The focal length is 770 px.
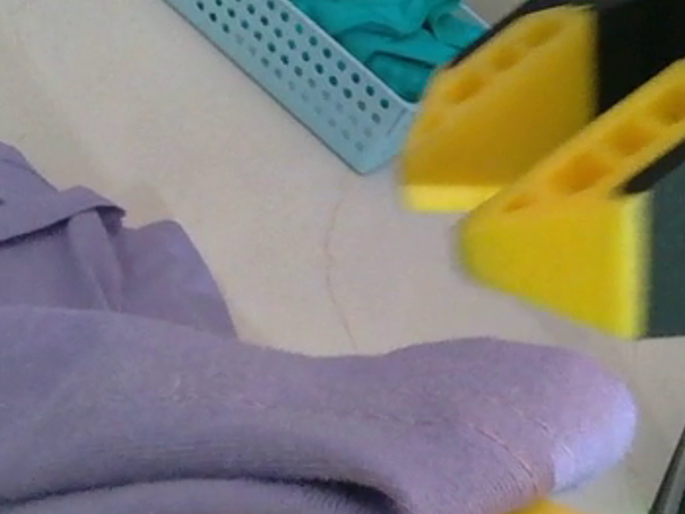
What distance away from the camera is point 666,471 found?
560 mm

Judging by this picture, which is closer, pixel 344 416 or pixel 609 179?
pixel 344 416

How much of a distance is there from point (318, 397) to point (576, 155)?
0.091 m

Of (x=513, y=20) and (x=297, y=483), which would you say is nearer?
(x=297, y=483)

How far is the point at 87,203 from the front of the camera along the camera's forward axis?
1.390 feet

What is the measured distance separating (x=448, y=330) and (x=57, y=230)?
271 millimetres

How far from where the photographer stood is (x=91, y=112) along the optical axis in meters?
0.535

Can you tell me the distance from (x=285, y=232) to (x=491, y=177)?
359 millimetres

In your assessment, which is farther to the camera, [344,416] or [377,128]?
[377,128]

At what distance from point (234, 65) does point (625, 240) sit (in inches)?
21.30

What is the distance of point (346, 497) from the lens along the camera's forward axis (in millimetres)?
75

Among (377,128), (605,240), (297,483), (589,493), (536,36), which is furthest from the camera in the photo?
(377,128)

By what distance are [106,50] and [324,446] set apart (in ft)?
1.841

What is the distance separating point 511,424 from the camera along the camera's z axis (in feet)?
0.242

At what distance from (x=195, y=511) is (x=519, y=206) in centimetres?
9.3

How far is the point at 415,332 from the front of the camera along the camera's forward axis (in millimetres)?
538

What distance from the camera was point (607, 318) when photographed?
0.149 metres

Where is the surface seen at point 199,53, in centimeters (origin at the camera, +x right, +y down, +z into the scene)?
(-11.5, -16.5, 62.8)

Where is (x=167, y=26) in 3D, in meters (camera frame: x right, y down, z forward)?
(-0.142, -0.189, 0.634)

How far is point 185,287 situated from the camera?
44.7 cm

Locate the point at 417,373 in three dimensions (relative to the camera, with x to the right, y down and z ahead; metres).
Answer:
(0.008, 0.012, 0.082)

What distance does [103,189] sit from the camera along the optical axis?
49.8cm

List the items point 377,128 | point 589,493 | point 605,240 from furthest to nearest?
point 377,128, point 589,493, point 605,240
